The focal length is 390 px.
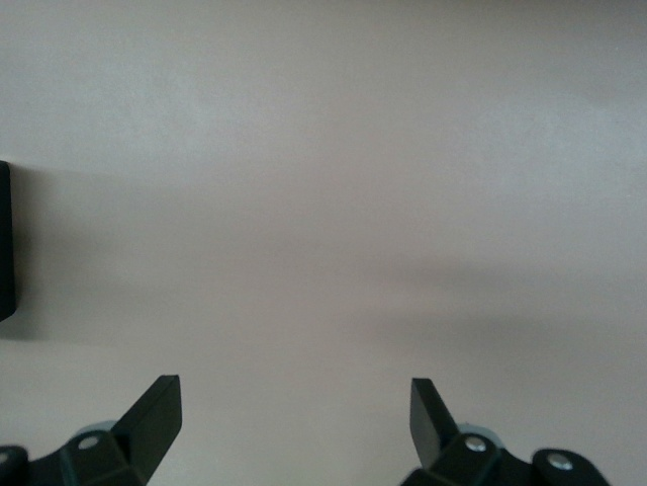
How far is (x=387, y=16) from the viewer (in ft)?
1.633

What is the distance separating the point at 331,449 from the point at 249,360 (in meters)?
0.190

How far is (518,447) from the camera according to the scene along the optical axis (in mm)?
600

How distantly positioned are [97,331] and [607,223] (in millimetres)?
747

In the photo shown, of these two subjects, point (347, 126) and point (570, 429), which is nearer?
point (347, 126)

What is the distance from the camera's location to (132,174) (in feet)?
1.752

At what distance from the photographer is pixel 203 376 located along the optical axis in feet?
1.916

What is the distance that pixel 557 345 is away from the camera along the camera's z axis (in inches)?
22.51

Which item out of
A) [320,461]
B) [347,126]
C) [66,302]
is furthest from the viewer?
[320,461]

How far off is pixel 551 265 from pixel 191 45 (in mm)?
575

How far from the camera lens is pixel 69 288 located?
562mm

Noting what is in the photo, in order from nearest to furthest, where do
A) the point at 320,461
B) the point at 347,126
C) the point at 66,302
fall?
the point at 347,126, the point at 66,302, the point at 320,461

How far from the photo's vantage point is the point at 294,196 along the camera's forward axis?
53.8 centimetres

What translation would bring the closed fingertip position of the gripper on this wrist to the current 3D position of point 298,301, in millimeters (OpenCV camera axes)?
(-28, 21, 399)

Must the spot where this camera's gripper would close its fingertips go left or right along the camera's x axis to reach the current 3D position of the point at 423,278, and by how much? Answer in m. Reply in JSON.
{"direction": "right", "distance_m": 0.149}

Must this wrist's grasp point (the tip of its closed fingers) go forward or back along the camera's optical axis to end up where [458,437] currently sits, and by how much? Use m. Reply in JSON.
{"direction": "back", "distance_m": 0.057}

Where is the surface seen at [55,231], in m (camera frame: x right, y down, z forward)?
(-0.383, -0.019, 0.548)

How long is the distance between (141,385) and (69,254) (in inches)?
8.62

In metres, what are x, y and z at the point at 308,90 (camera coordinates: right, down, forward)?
(-0.023, -0.202, 0.514)

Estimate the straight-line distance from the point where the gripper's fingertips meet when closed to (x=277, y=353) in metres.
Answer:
0.430

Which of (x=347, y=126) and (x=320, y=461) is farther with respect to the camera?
(x=320, y=461)

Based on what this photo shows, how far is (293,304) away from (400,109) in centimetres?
30.5

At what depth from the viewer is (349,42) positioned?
19.81 inches

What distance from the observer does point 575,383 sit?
582mm

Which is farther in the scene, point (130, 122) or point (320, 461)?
point (320, 461)

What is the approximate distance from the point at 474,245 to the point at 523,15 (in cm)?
30.2

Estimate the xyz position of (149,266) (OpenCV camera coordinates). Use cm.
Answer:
(-25.2, 3.2, 55.6)
